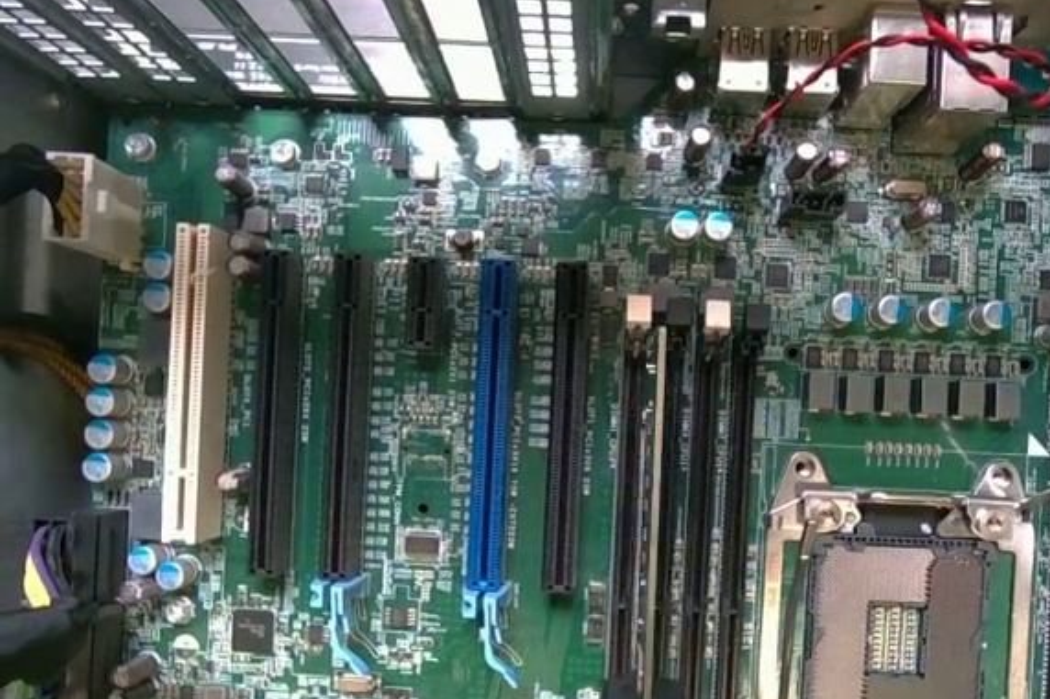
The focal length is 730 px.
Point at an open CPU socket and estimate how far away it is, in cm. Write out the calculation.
Position in the image: (898, 633)
Edge pixels: (760, 631), (1030, 641)
Size in the image = sqrt((1030 - 760)^2 + (641 - 631)^2) = 270 px
Physical size: about 7.7 cm
Depth = focal length * physical size / size in the image = 730 * 7.7 / 270 = 20.8 cm
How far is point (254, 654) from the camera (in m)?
0.21
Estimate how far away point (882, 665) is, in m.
0.20
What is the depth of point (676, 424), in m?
0.20
